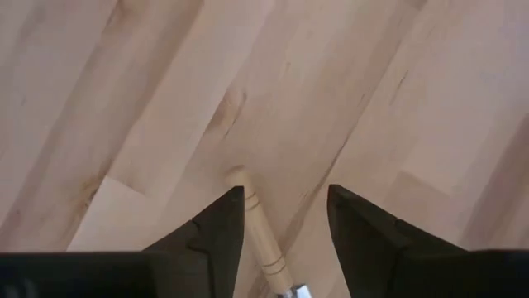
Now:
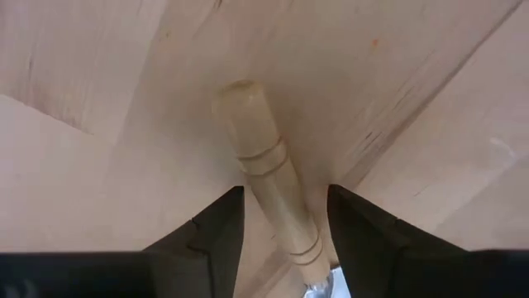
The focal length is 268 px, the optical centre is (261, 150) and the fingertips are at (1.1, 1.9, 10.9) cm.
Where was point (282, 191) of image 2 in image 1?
[261, 223]
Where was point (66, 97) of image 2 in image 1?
[144, 177]
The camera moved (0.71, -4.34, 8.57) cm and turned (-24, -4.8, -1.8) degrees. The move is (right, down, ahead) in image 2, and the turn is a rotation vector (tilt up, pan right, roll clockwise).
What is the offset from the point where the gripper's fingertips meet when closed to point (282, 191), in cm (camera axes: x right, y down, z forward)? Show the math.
Same point in image 1: (261, 223)
Lens distortion: small
With the camera's turn undone = (261, 223) rotated by (24, 4.8, 1.8) degrees = (283, 109)
Shift in y = 109 - 191 = -82 px
Pixels from centre = 109 - 150 = -41 px
Depth = (focal length * move down - pixels from centre * move ahead) / shift = (268 * (-4.34) - (-41) * 8.57) / (-82) = (-1163.12 - (-351.37)) / (-82) = -811.75 / (-82) = 9.9 cm
Right of the camera = (x - centre x) * depth / focal length = (282 - 261) * 9.9 / 268 = 0.8 cm
Down from the camera = (y - centre y) * depth / focal length = (191 - 150) * 9.9 / 268 = 1.5 cm
Offset = (right, down, depth) - fingertips = (0.8, 1.5, 9.9) - (1.1, 1.9, 10.9) = (-0.3, -0.4, -1.0) cm
Would closing now pinch that exact spot? yes
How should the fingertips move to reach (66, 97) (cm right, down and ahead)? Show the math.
Same point in image 1: (144, 177)
Lens distortion: small
With the camera's turn undone = (144, 177) rotated by (24, 4.8, 1.8) degrees = (166, 59)
Shift in x = 166 - 66 = 100 px
Pixels from centre = 166 - 261 = -95 px
Depth = (focal length * move right - pixels from centre * move ahead) / shift = (268 * 0.71 - (-95) * 8.57) / 100 = (190.28 - (-814.15)) / 100 = 1004.43 / 100 = 10.0 cm
Right of the camera = (x - centre x) * depth / focal length = (66 - 261) * 10.0 / 268 = -7.3 cm
Down from the camera = (y - centre y) * depth / focal length = (97 - 150) * 10.0 / 268 = -2.0 cm
Offset = (right, down, depth) - fingertips = (-7.3, -2.0, 10.0) - (1.1, 1.9, 10.9) = (-8.4, -3.9, -0.9) cm
Would closing now pinch that exact spot? no
